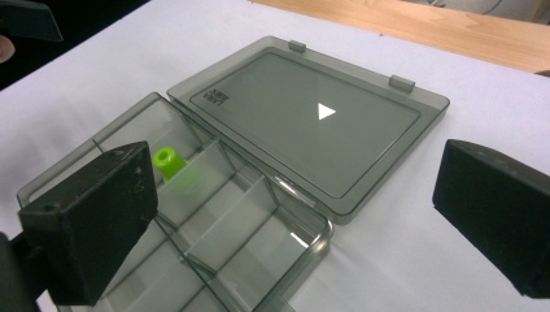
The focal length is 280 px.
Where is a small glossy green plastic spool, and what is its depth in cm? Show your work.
Pixel: (169, 161)
Edge pixels: (158, 169), (177, 153)
Apparent size = sqrt((177 - 158)^2 + (169 - 153)^2) = 25 px
True size: about 1.7 cm
Depth = focal length * true size / apparent size = 280 * 1.7 / 25 = 19.0 cm
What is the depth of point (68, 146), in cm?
29.8
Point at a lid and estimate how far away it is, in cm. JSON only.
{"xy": [323, 120], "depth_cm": 24.0}
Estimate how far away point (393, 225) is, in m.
0.18
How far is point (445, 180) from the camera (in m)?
0.08
